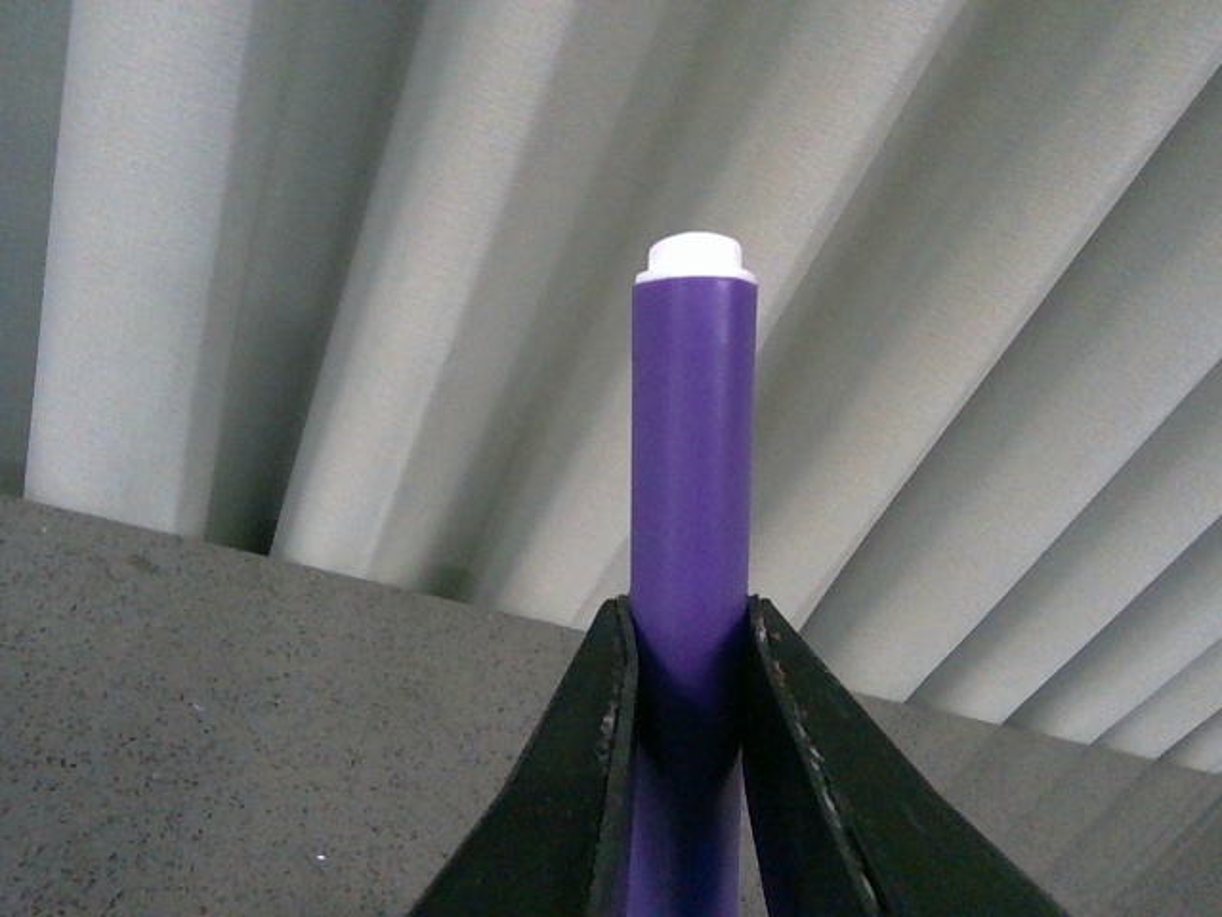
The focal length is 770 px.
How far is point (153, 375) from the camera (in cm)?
33.6
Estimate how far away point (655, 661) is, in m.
0.089
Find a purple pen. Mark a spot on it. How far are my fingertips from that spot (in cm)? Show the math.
Where the fingertips would meet: pixel (677, 630), depth: about 10.2 cm
Purple pen: pixel (694, 300), depth: about 8.8 cm
Forward = object depth - fingertip depth = 8.8 - 10.2 = -1.4 cm
Right of the fingertips: about 0.1 cm
Down from the fingertips: about -4.1 cm
Distance = sqrt(forward^2 + right^2 + down^2) = sqrt((-1.4)^2 + 0.1^2 + (-4.1)^2) = 4.3 cm
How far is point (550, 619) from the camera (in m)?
0.464
